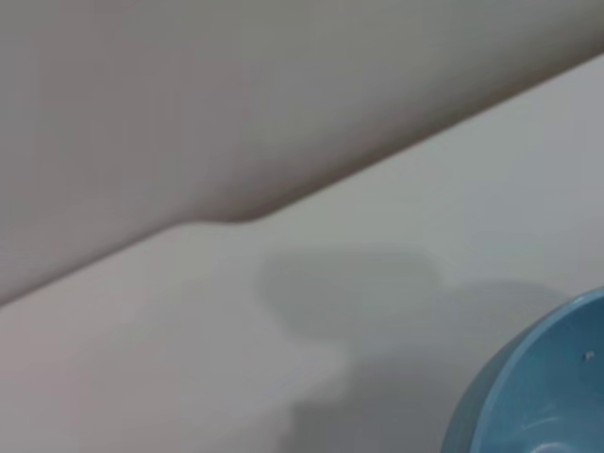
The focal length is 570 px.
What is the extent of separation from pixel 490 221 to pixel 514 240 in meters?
0.018

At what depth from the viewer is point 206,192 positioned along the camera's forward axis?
0.376m

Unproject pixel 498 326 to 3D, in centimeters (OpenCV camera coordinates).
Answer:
(11.1, 5.3, 31.7)

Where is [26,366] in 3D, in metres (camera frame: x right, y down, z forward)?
(-0.160, 0.082, 0.346)

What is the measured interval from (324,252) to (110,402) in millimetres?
151

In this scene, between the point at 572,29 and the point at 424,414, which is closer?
the point at 424,414

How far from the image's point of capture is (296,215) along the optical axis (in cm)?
37.3

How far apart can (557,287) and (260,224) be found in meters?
0.179

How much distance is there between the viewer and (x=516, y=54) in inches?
16.21

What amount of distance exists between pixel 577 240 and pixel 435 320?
0.315ft

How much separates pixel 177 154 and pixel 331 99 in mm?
102

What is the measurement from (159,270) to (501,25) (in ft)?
0.893

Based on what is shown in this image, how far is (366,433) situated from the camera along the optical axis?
30.0cm

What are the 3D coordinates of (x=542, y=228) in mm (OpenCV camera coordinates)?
(146, 0, 342)

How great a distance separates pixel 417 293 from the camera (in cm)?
33.3

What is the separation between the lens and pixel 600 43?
446 mm

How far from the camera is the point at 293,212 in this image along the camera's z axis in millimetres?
374

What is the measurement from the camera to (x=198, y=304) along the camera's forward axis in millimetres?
350

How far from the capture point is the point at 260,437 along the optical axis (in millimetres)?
306

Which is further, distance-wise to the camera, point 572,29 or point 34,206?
point 572,29
